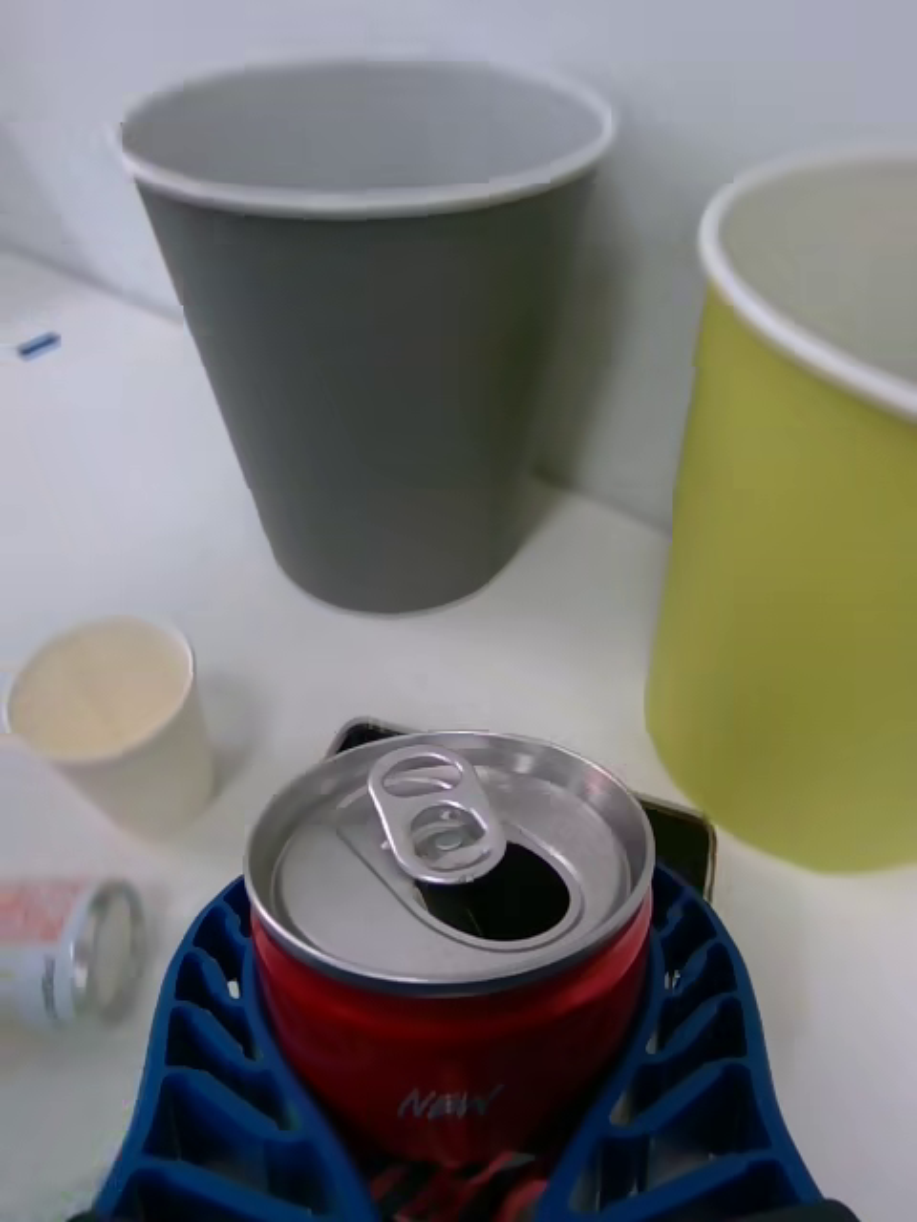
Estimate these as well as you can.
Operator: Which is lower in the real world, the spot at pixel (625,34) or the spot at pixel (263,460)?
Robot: spot at pixel (263,460)
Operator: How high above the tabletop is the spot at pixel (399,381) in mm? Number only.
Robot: 152
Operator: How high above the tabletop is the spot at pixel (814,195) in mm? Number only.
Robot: 221
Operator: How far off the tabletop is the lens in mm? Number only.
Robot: 316
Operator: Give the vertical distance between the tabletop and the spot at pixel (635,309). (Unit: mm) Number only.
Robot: 132
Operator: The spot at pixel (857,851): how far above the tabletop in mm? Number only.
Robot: 25
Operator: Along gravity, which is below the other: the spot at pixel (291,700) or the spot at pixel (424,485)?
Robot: spot at pixel (291,700)
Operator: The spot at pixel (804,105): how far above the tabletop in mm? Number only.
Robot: 234
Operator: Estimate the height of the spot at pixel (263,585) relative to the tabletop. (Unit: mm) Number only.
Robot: 0
